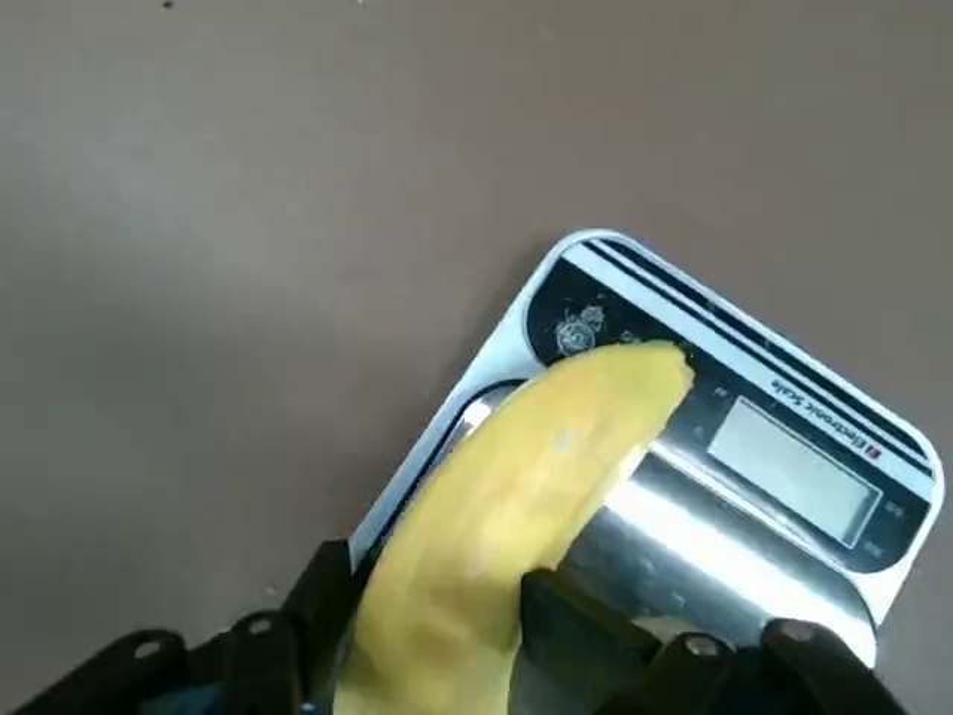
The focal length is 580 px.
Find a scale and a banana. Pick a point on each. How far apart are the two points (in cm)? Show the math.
Scale: at (776, 449), depth ≈ 17.7 cm
Banana: at (520, 507), depth ≈ 13.0 cm
Gap in the image plane ≈ 8.3 cm
Depth gap = 17.7 − 13.0 = 4.7 cm
Distance = √(gap in the image plane² + depth gap²) = √(8.3² + 4.7²) = 9.5 cm
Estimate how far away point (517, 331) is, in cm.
18.3
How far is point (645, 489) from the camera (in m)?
0.17
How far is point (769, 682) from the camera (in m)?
0.09
